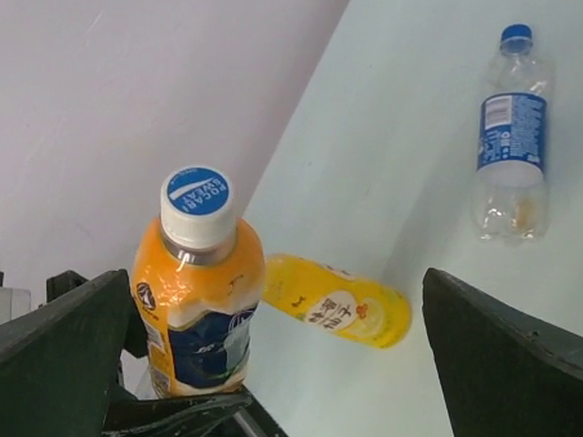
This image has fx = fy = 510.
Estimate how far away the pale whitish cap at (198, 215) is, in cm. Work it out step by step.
Real span ≈ 3.4 cm
Edge pixels: (198, 166), (198, 249)
Span in the image = 249 − 166 = 83 px
Distance from the camera = focal length × real span / span in the image = 510 × 3.4 / 83 = 20.9 cm
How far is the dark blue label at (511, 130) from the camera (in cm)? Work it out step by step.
Real span ≈ 5.7 cm
Edge pixels: (480, 129), (544, 132)
Span in the image = √((544 − 480)² + (132 − 129)²) = 64 px
Distance from the camera = focal length × real span / span in the image = 510 × 5.7 / 64 = 45.4 cm
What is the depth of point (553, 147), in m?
0.49
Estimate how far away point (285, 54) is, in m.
0.88
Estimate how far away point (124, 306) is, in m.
0.14
